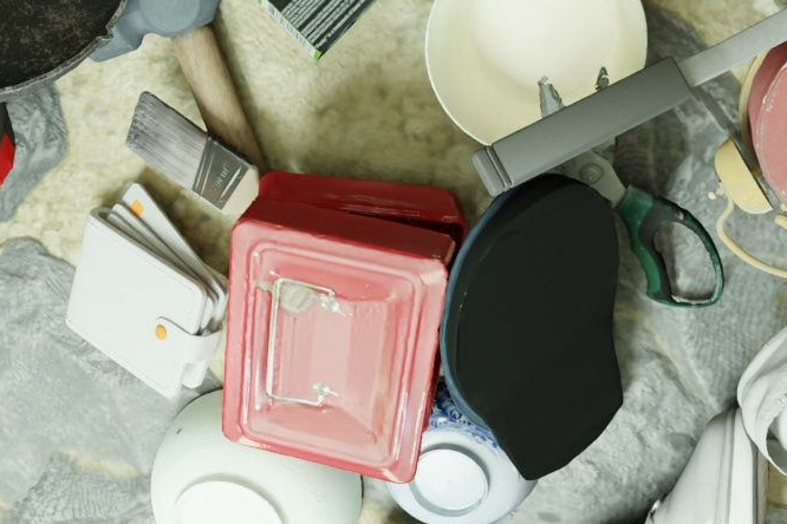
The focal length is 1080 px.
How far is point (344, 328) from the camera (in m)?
0.59
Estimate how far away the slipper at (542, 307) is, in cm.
60.8
